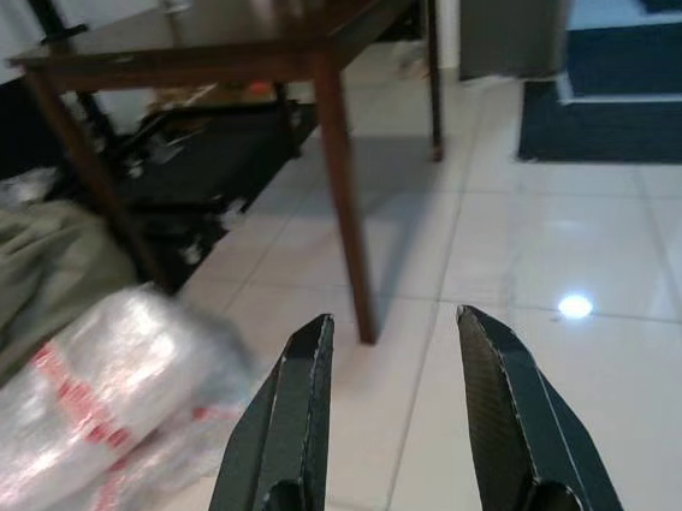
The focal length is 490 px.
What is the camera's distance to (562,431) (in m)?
0.070

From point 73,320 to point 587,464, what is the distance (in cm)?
104.0

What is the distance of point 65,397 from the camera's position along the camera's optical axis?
0.811 metres

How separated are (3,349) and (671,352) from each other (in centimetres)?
128.1

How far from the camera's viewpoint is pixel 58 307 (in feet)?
3.105

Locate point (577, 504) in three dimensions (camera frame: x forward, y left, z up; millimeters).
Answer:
(62, -31, -32)

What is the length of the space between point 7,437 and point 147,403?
0.682 ft

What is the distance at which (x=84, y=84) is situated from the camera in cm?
94.9

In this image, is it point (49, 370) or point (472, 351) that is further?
point (49, 370)

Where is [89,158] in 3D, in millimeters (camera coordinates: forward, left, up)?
(1073, 537, 208)

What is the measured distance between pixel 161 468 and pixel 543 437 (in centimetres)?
96.5

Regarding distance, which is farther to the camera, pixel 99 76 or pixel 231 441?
pixel 99 76

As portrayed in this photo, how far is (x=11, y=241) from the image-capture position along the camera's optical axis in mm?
934

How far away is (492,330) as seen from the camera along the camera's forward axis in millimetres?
93

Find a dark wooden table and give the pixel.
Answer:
(271, 39)

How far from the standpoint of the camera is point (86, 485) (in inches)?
31.83

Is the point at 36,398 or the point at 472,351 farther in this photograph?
the point at 36,398

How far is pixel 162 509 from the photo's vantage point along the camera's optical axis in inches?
35.52
